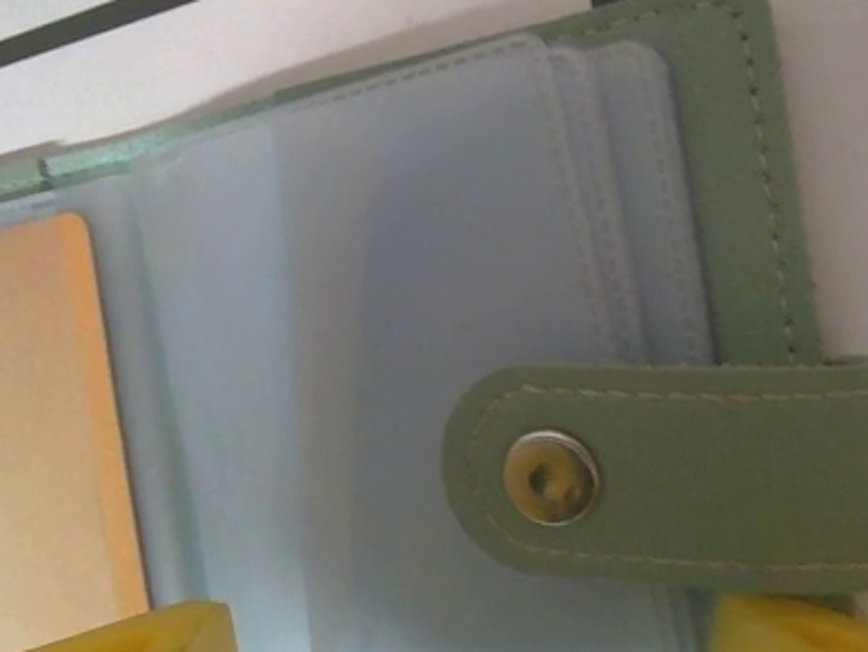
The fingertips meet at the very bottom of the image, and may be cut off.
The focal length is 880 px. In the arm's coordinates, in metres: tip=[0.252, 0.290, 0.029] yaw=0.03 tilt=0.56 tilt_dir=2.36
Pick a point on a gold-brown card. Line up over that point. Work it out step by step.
Gold-brown card: at (21, 421)
Spot straight below the gripper: (503, 611)
Offset right in the image ≈ -0.073 m
Offset up in the image ≈ 0.019 m
Image right, in the arm's axes = (cos(yaw), sin(yaw)) = (cos(0.03), sin(0.03)) = (1.000, 0.030)
Image up, in the arm's axes = (-sin(yaw), cos(yaw)) = (-0.030, 1.000)
Move = offset right * image right + offset up * image up = -0.073 * (1.000, 0.030) + 0.019 * (-0.030, 1.000) = (-0.074, 0.017) m
Target = tip + move = (0.252, 0.290) + (-0.074, 0.017) = (0.178, 0.307) m
Length of the move = sqrt((-0.074)^2 + 0.017^2) = 0.076 m
Lined up to begin with (within 0.02 m)? 0.076 >= 0.02, so no
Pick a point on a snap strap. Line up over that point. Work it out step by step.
Snap strap: at (699, 477)
Spot straight below the gripper: (503, 611)
Offset right in the image ≈ 0.024 m
Offset up in the image ≈ 0.020 m
Image right, in the arm's axes = (cos(yaw), sin(yaw)) = (cos(0.03), sin(0.03)) = (1.000, 0.030)
Image up, in the arm's axes = (-sin(yaw), cos(yaw)) = (-0.030, 1.000)
Move = offset right * image right + offset up * image up = 0.024 * (1.000, 0.030) + 0.020 * (-0.030, 1.000) = (0.023, 0.021) m
Target = tip + move = (0.252, 0.290) + (0.023, 0.021) = (0.275, 0.311) m
Length of the move = sqrt(0.023^2 + 0.021^2) = 0.031 m
Lined up to begin with (within 0.02 m)? 0.031 >= 0.02, so no
